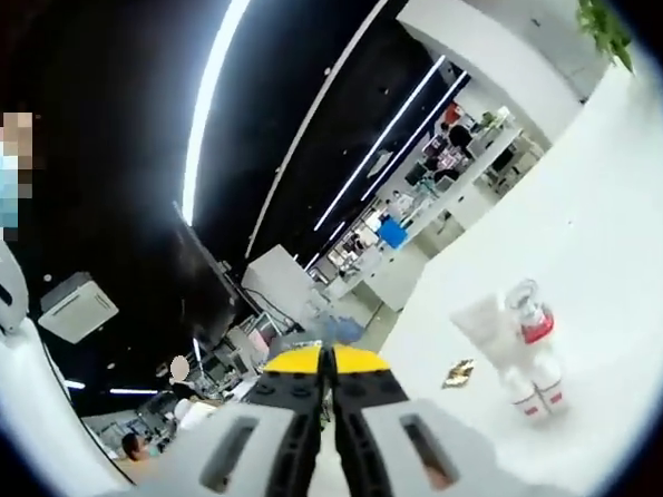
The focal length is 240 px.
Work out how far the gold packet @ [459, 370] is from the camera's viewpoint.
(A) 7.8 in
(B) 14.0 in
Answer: B
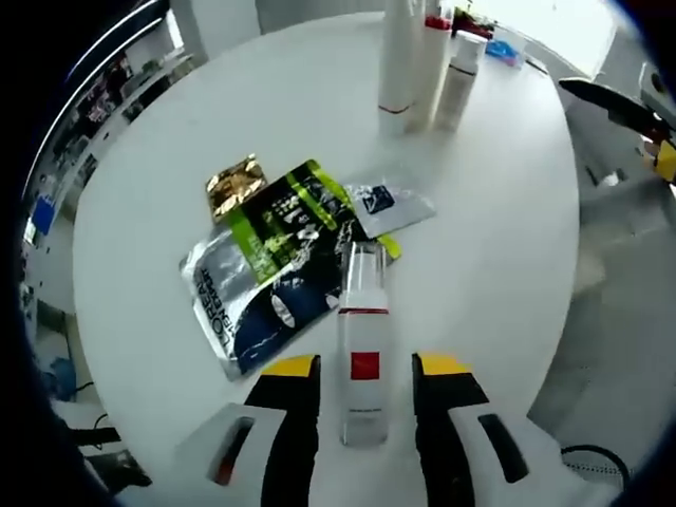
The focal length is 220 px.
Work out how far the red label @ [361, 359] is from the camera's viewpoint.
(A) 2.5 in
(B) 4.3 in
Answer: B
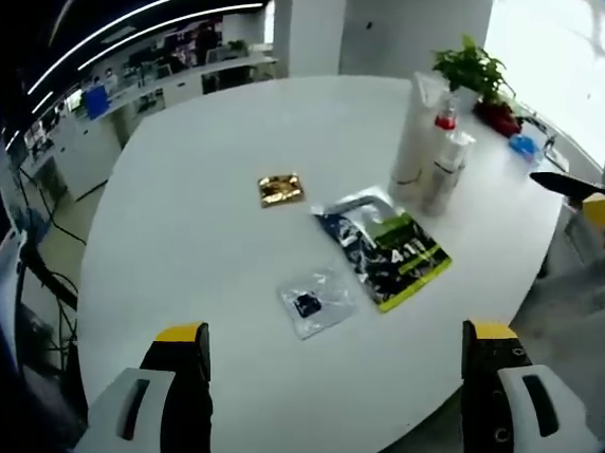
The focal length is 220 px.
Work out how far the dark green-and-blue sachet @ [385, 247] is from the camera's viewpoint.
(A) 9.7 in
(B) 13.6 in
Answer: A
